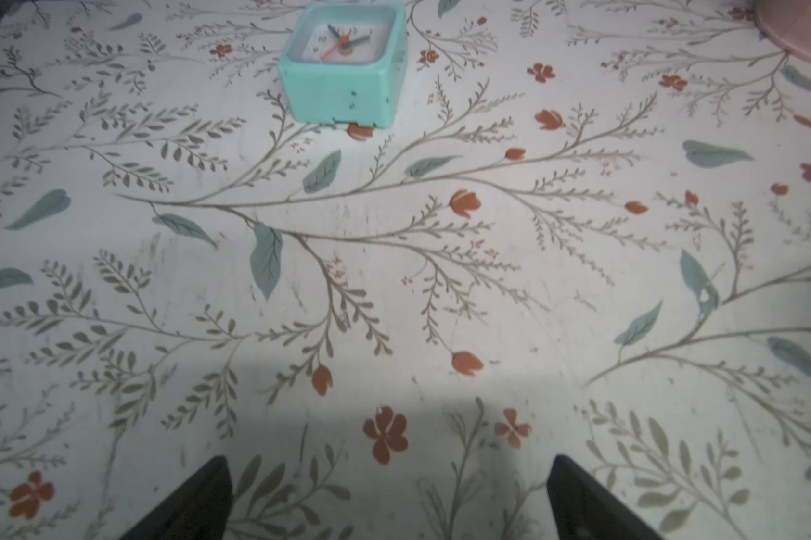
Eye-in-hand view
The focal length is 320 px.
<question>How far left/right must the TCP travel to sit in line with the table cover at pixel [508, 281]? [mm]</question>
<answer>right by 52</answer>
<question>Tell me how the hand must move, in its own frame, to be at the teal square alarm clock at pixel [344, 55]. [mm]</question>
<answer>left by 23 / up by 114 / forward by 143</answer>
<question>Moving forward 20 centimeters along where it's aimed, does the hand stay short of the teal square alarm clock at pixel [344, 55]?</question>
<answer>No.</answer>
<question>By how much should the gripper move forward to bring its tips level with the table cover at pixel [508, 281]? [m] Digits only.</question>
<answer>0.065</answer>
